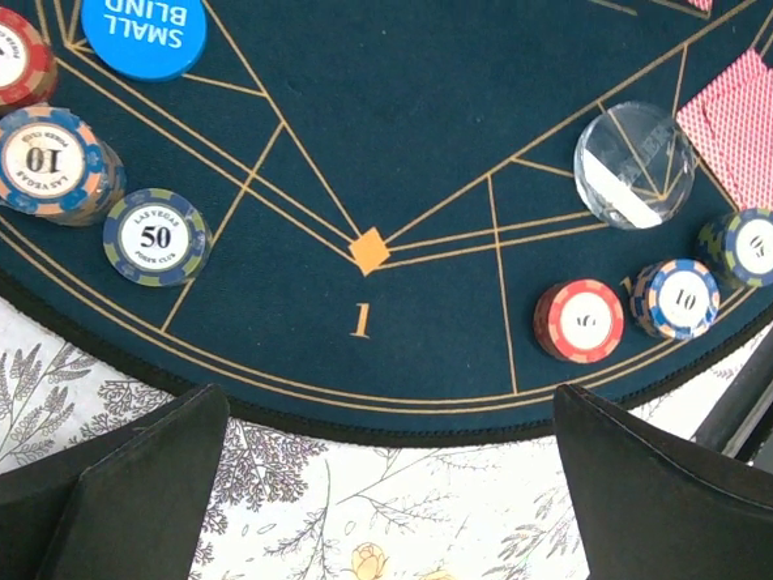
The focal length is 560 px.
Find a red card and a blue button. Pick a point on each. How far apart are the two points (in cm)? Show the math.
Red card: pixel (761, 118), depth: about 30.4 cm
Blue button: pixel (146, 33), depth: about 24.0 cm
Difference across the image: about 30.7 cm
Depth difference = 30.4 - 24.0 = 6.4 cm
Straight-line distance = sqrt(difference across the image^2 + depth difference^2) = sqrt(30.7^2 + 6.4^2) = 31.4 cm
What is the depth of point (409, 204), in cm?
26.9
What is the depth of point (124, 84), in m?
0.244
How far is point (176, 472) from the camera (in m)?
0.113
